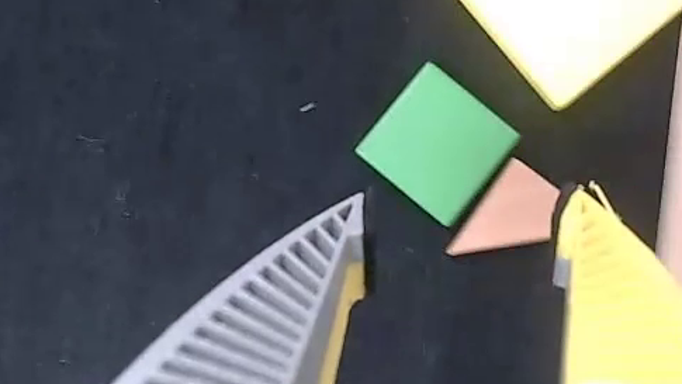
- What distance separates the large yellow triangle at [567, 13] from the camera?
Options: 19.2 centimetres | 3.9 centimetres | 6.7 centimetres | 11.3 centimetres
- 19.2 centimetres
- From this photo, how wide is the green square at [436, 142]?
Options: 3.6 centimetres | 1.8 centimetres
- 3.6 centimetres
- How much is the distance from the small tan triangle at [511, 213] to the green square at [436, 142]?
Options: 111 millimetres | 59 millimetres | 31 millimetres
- 31 millimetres
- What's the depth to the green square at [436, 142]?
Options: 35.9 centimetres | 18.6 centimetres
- 18.6 centimetres
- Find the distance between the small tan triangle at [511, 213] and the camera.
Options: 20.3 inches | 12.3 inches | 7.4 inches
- 7.4 inches
